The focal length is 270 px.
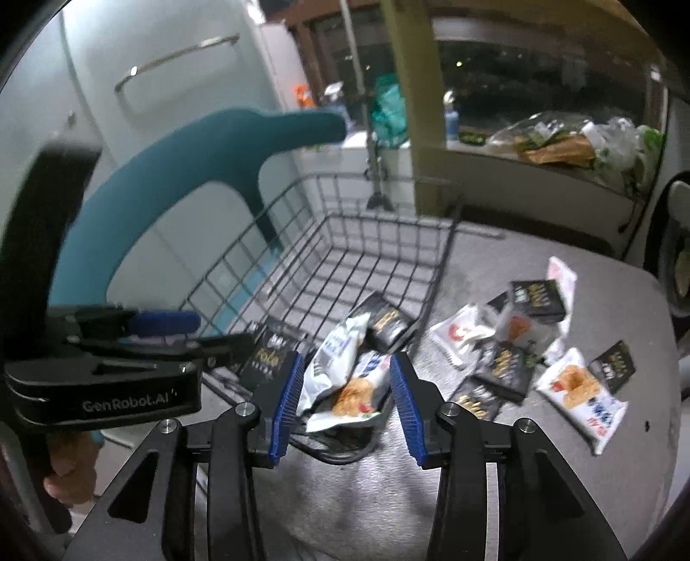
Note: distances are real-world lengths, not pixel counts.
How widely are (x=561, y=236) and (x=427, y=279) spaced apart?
77.3 cm

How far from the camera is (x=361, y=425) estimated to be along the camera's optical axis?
18.2 centimetres

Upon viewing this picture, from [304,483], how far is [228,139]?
481 mm

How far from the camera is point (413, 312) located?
0.979 ft

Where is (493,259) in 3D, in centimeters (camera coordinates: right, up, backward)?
(20.3, 4.3, -31.8)

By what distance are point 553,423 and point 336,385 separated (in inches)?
8.67

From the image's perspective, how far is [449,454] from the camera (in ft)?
0.20

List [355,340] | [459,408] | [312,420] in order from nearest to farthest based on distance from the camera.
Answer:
[459,408] < [312,420] < [355,340]

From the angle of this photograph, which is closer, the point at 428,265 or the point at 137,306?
the point at 428,265

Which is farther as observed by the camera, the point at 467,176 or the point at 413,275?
the point at 467,176

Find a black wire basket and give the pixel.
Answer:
(446, 240)

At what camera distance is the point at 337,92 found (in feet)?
2.65

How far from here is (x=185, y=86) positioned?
19.27 inches

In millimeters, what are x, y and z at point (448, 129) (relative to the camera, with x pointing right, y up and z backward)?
(358, 550, -739)

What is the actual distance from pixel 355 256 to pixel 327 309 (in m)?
0.09

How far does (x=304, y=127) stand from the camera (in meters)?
0.35

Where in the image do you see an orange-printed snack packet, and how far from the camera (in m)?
[358, 393], 0.195 m

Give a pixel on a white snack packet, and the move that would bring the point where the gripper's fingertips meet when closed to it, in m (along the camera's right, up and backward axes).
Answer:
(332, 363), offset (-0.010, -0.021, -0.077)

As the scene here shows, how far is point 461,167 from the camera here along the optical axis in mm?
741

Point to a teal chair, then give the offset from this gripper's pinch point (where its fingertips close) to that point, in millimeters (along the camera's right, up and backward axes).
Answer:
[194, 164], offset (-245, 243, -223)

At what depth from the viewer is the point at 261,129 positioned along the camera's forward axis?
1.173 ft
